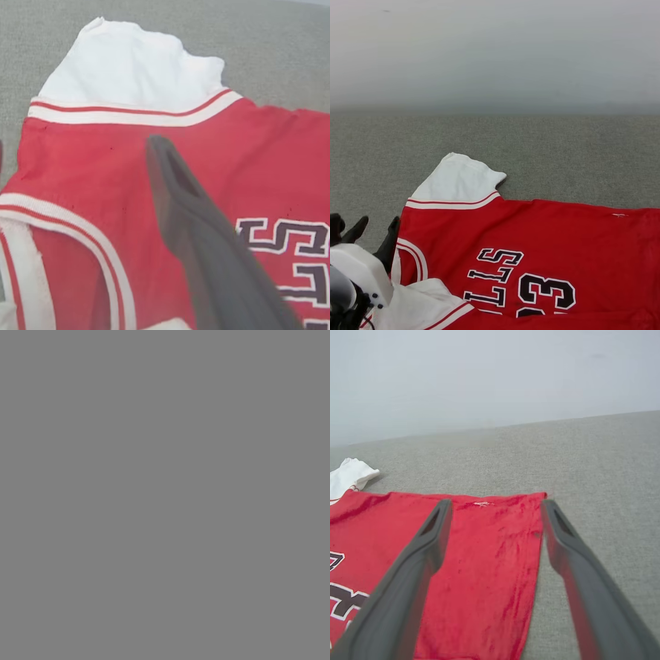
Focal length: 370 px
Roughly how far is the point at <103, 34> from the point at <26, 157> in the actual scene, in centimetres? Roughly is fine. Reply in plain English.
About 14 cm.
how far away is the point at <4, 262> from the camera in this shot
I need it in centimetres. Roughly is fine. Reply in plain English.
Depth: 20 cm.
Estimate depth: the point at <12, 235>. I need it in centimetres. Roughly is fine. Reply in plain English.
Somewhere near 21 cm.
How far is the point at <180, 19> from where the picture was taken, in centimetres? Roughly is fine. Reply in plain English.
Its depth is about 39 cm.
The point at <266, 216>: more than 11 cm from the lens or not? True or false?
True
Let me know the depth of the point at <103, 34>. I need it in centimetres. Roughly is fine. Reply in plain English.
Looks like 31 cm.
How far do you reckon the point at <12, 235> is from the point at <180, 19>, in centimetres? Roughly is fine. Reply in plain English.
They're about 29 cm apart.
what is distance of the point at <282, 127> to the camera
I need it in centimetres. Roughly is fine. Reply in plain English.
Roughly 32 cm from the viewpoint.
